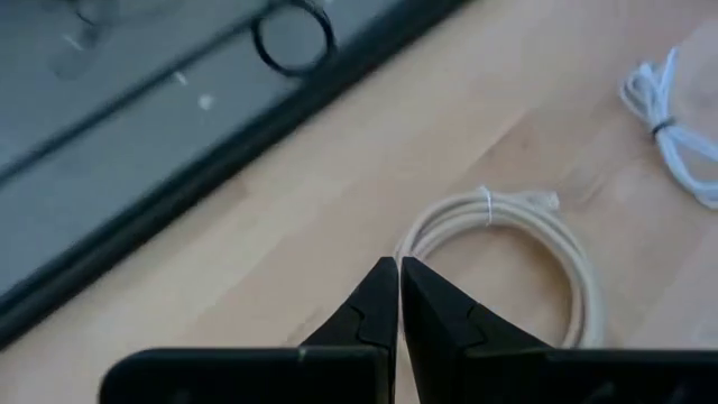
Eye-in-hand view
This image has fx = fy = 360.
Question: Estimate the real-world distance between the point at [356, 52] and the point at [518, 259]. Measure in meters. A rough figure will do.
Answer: Looks like 0.21 m.

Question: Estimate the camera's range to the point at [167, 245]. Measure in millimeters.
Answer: Somewhere near 255 mm.

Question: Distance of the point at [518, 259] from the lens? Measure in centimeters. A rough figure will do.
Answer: It's 24 cm away.

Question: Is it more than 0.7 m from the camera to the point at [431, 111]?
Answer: No

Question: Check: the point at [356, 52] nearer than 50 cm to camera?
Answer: Yes

